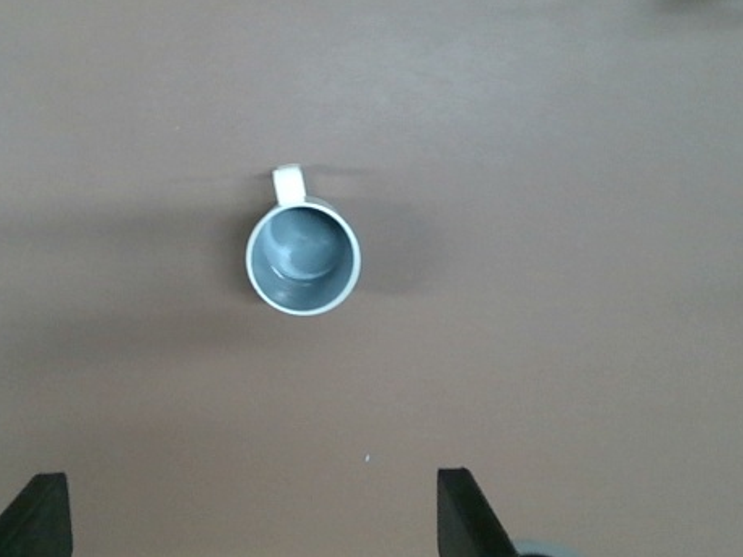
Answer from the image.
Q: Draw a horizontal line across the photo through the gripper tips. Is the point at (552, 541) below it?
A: Yes
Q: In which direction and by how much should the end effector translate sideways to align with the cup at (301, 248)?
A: Right: 1.9 centimeters
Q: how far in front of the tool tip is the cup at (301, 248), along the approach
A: 38.0 centimeters
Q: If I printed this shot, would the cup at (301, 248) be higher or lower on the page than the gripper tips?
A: Higher
